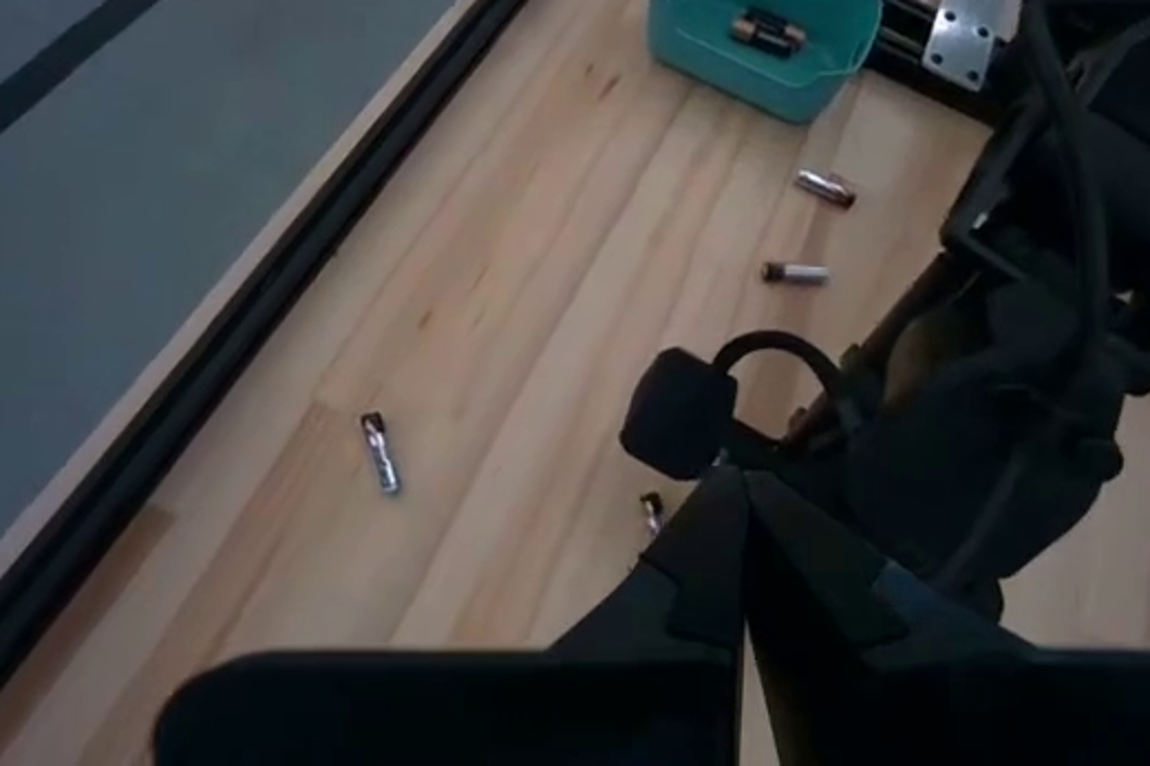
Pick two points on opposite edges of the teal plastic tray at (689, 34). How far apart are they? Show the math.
True size ≈ 15.5 cm
Opposite edges: (650, 46), (868, 46)
Size in the image = 868 - 650 = 218 px
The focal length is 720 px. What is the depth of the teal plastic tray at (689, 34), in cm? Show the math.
Depth = focal length × true size / size in the image = 720 × 15.5 / 218 = 51.2 cm
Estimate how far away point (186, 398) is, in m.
0.342
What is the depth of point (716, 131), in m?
0.498
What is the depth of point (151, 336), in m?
1.167
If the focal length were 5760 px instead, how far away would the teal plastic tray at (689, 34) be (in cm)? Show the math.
Depth = focal length × true size / size in the image = 5760 × 15.5 / 218 = 409.5 cm
